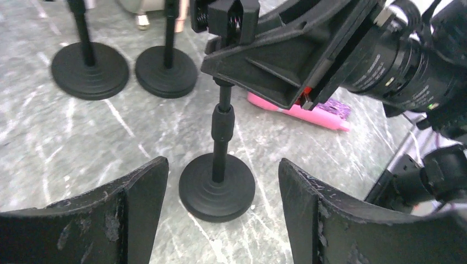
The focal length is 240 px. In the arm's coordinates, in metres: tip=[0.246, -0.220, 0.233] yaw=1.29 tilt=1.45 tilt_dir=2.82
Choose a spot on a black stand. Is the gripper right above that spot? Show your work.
Black stand: at (90, 66)
Spot straight below the gripper: (176, 225)
Offset right in the image ≈ -0.167 m
Offset up in the image ≈ 0.219 m
Image right, in the arm's axes = (cos(yaw), sin(yaw)) = (cos(1.29), sin(1.29)) = (0.277, 0.961)
Image up, in the arm's axes = (-sin(yaw), cos(yaw)) = (-0.961, 0.277)
Move = offset right × image right + offset up × image up = -0.167 × (0.277, 0.961) + 0.219 × (-0.961, 0.277) = (-0.257, -0.100) m
New position = tip + move = (0.246, -0.220) + (-0.257, -0.100) = (-0.011, -0.320) m
Distance to move = √((-0.257)² + (-0.100)²) = 0.276 m
Lined up (within 0.02 m)? 0.276 ≥ 0.02, so no
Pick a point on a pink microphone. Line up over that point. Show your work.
Pink microphone: at (318, 116)
Spot straight below the gripper: (176, 225)
Offset right in the image ≈ 0.252 m
Offset up in the image ≈ 0.219 m
Image right, in the arm's axes = (cos(yaw), sin(yaw)) = (cos(1.29), sin(1.29)) = (0.277, 0.961)
Image up, in the arm's axes = (-sin(yaw), cos(yaw)) = (-0.961, 0.277)
Move = offset right × image right + offset up × image up = 0.252 × (0.277, 0.961) + 0.219 × (-0.961, 0.277) = (-0.141, 0.303) m
New position = tip + move = (0.246, -0.220) + (-0.141, 0.303) = (0.105, 0.083) m
Distance to move = √((-0.141)² + 0.303²) = 0.334 m
Lined up before the move (within 0.02 m)? 0.334 ≥ 0.02, so no
